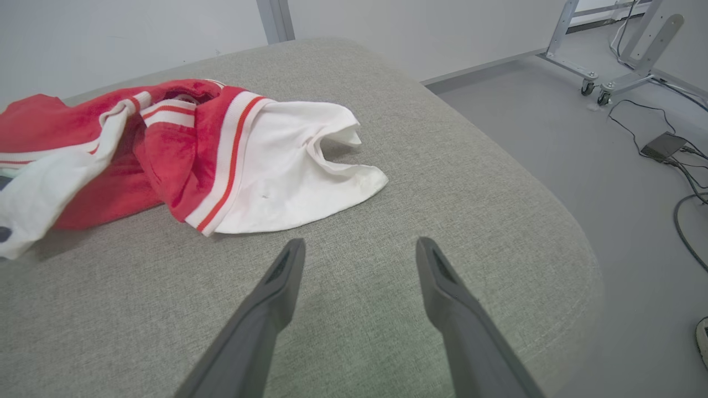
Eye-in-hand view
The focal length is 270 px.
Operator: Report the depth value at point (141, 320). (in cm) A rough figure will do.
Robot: 16 cm from the camera.
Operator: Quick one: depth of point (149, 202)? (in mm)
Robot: Around 200 mm.
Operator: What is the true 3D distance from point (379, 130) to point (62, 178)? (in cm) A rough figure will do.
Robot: ~23 cm
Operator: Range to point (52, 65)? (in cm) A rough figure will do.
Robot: Maybe 45 cm.
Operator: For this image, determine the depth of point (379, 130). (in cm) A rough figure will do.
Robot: I'd estimate 27 cm.
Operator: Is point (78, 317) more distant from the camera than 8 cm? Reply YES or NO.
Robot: YES
